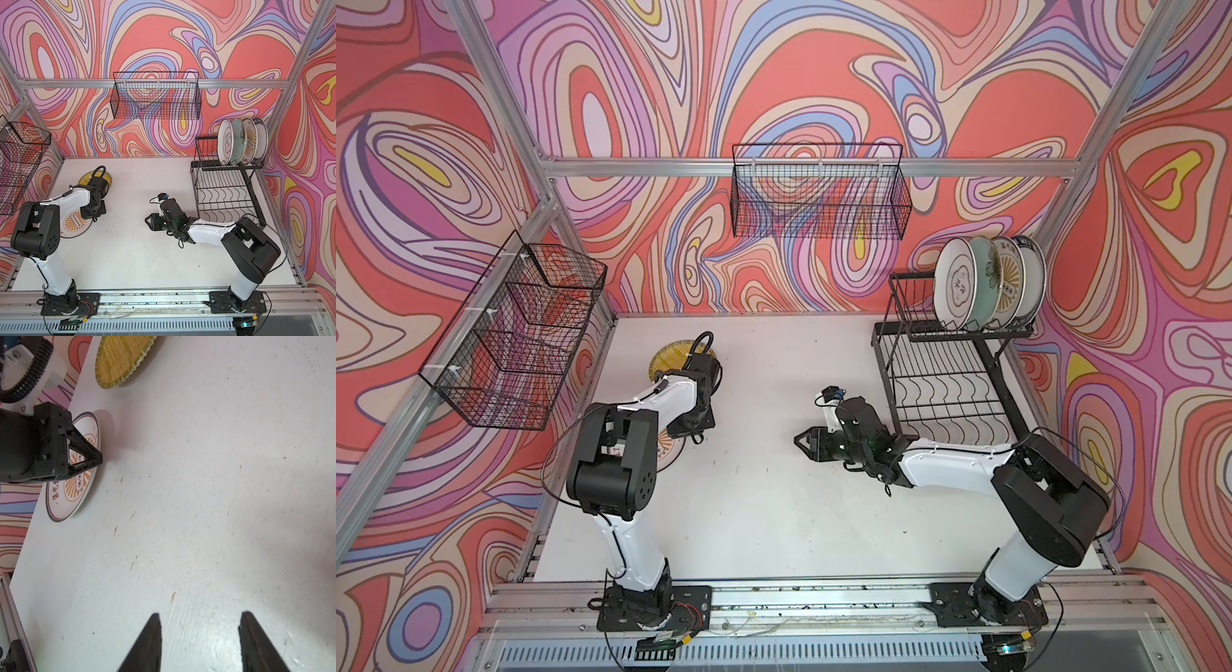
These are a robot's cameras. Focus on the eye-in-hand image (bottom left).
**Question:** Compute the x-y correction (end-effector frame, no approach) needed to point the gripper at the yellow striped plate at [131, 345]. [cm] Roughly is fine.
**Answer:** 11 cm to the left, 14 cm up

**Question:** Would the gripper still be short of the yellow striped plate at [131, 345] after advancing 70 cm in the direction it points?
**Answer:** no

